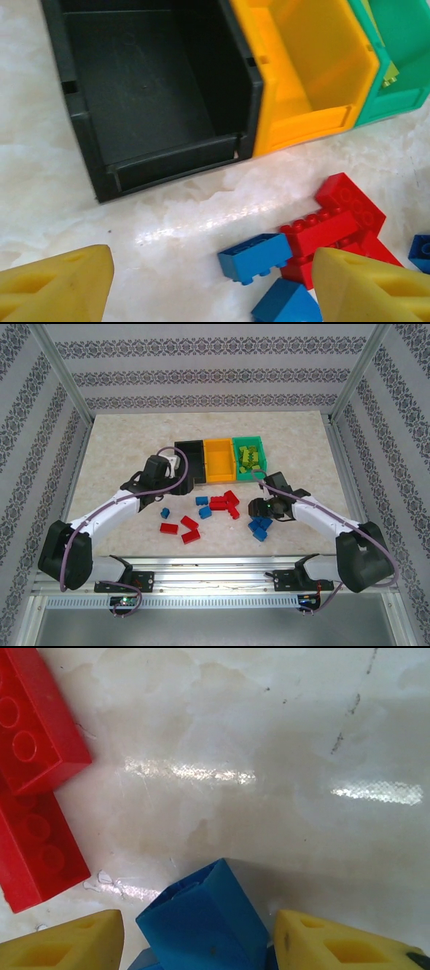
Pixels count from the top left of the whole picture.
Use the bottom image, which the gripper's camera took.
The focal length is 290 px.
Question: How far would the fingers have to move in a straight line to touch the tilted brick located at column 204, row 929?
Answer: About 0.6 cm straight-line.

